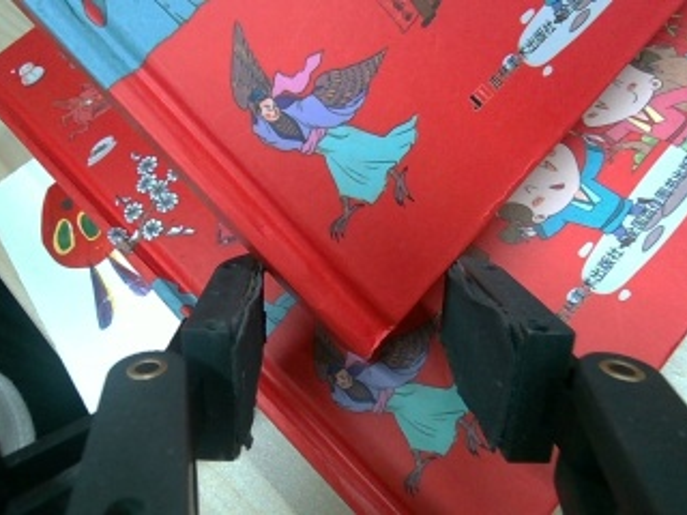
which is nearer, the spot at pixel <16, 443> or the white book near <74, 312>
The white book near <74, 312>.
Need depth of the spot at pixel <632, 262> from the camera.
12.6 cm.
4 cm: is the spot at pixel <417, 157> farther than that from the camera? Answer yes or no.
Yes.
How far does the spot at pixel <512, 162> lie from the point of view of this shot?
9.3 cm.
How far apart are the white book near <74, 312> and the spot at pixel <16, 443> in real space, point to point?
6.8 cm.
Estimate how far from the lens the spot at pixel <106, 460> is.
4.8 cm.
